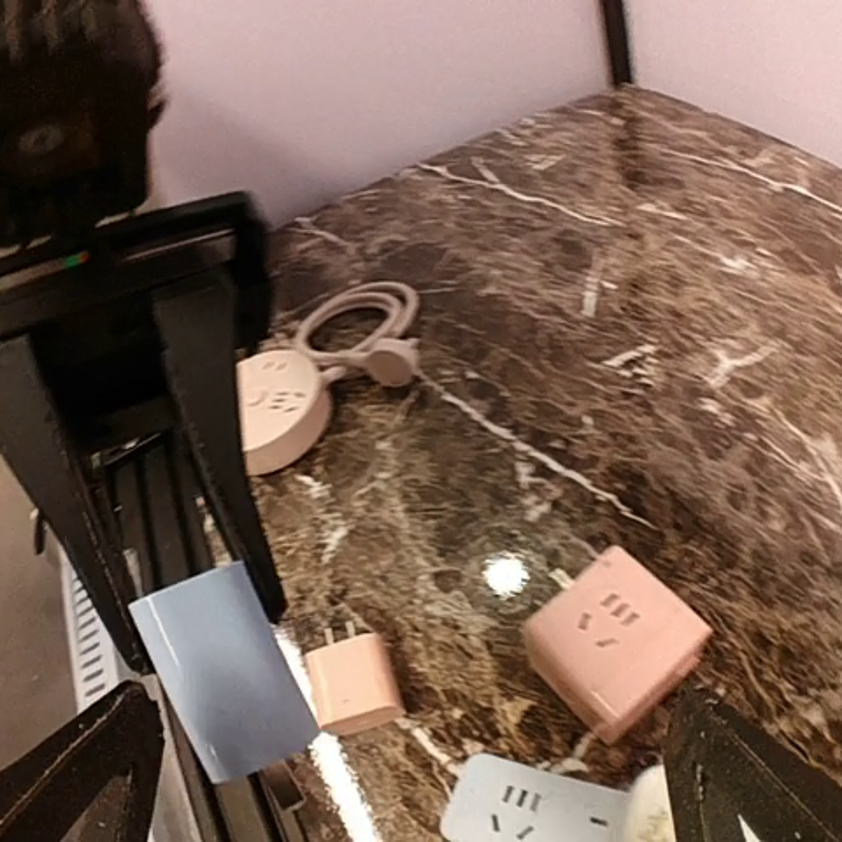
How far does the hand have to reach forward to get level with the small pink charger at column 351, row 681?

I'd say 133 millimetres.

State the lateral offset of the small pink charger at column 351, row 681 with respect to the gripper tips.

31 millimetres left, approximately.

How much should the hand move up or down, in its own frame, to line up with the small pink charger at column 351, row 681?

Shift 147 millimetres down.

